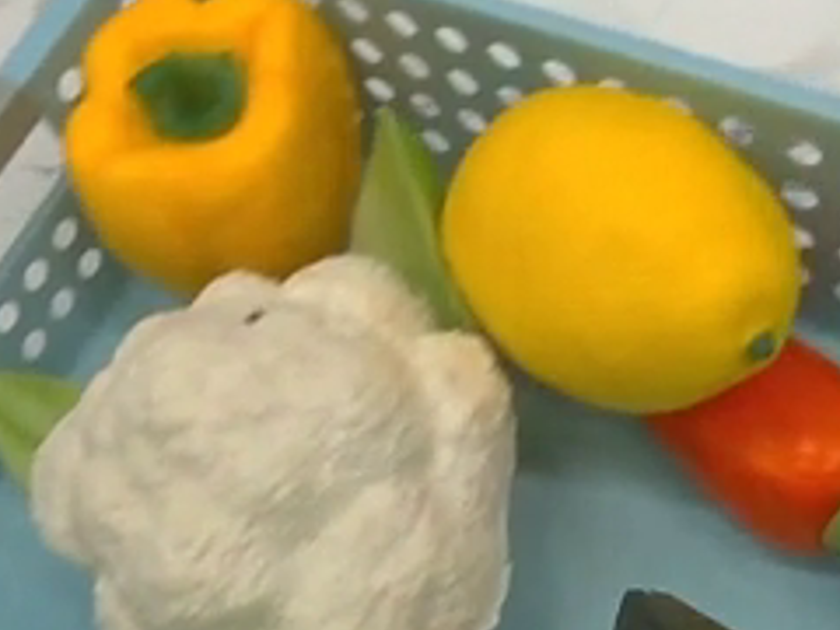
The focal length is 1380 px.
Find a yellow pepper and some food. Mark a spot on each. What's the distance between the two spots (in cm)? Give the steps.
Yellow pepper: pixel (215, 127), depth: about 34.3 cm
Food: pixel (617, 250), depth: about 27.3 cm
Gap in the image plane: about 9.2 cm
Depth gap = 34.3 - 27.3 = 7.0 cm
Straight-line distance = sqrt(gap in the image plane^2 + depth gap^2) = sqrt(9.2^2 + 7.0^2) = 11.6 cm
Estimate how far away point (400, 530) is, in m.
0.29
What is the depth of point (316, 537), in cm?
29.2
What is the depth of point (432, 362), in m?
0.30
